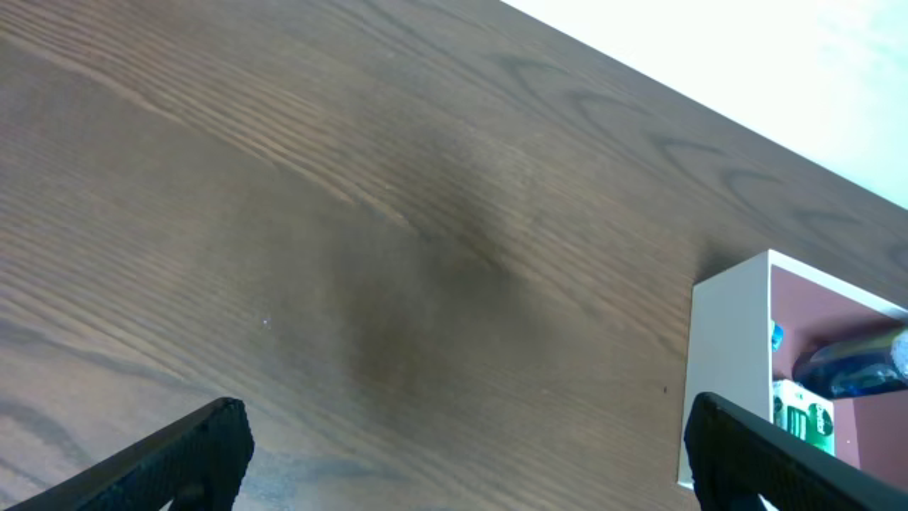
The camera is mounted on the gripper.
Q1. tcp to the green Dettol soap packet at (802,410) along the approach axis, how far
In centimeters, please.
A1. 22.8

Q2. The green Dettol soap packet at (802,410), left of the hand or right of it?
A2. right

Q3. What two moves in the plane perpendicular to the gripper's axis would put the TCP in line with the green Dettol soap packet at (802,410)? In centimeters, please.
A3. right 30.0 and down 22.3

